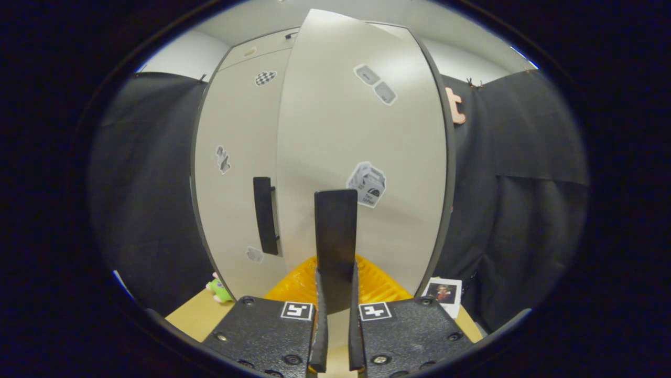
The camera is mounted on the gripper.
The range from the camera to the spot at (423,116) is 20 cm.
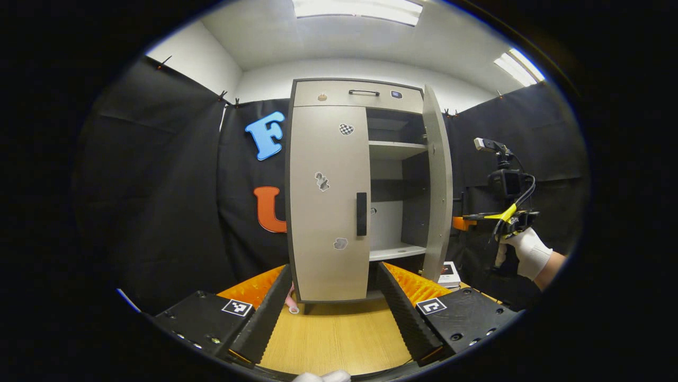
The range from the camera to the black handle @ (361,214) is 49 cm.
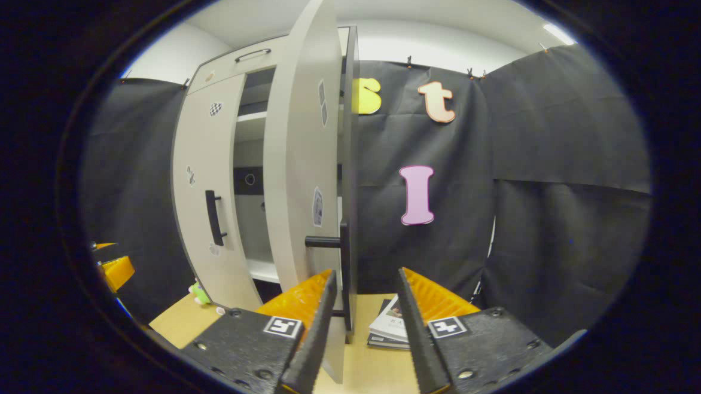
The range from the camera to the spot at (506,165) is 70 cm.
